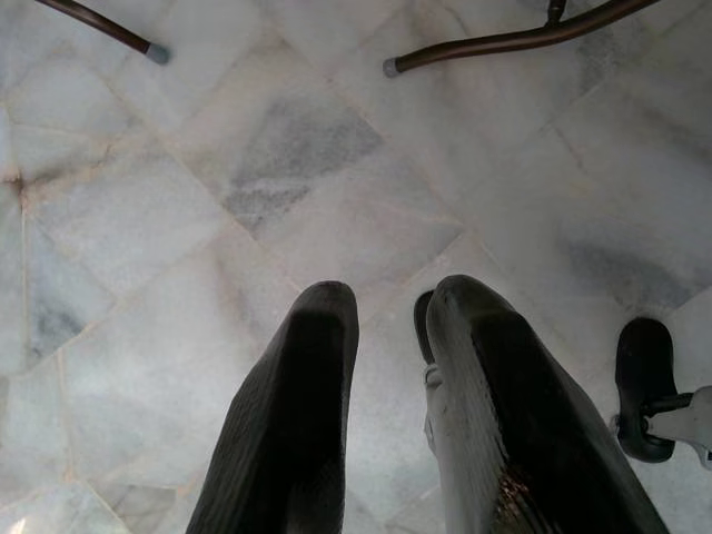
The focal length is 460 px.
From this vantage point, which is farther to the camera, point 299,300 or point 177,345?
point 177,345

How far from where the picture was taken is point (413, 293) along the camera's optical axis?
685 mm

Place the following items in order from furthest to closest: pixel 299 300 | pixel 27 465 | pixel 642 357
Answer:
pixel 27 465 > pixel 642 357 > pixel 299 300

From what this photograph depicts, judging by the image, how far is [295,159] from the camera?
0.712 m

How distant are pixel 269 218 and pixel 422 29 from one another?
38.0 centimetres

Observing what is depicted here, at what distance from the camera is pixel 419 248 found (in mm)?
687

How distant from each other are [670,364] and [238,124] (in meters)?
0.737

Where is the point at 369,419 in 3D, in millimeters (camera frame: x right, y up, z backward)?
(16, -232, -679)

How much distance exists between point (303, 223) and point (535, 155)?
369 millimetres

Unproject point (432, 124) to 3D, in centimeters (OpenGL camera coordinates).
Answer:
(11.3, 21.8, -69.4)

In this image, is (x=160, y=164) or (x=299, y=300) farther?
(x=160, y=164)

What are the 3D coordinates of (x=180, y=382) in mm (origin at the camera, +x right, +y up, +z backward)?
(-283, -185, -715)

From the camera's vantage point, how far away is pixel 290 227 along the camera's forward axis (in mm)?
708

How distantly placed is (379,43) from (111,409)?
72.4 cm

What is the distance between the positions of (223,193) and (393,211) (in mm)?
273

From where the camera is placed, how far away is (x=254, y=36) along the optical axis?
2.389 feet

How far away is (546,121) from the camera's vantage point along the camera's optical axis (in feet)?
2.236

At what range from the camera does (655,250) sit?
26.02 inches

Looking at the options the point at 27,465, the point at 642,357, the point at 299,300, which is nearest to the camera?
the point at 299,300

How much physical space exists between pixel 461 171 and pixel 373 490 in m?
0.498

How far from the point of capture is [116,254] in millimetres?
734

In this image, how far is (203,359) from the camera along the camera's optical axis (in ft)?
2.338

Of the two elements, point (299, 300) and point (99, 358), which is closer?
point (299, 300)
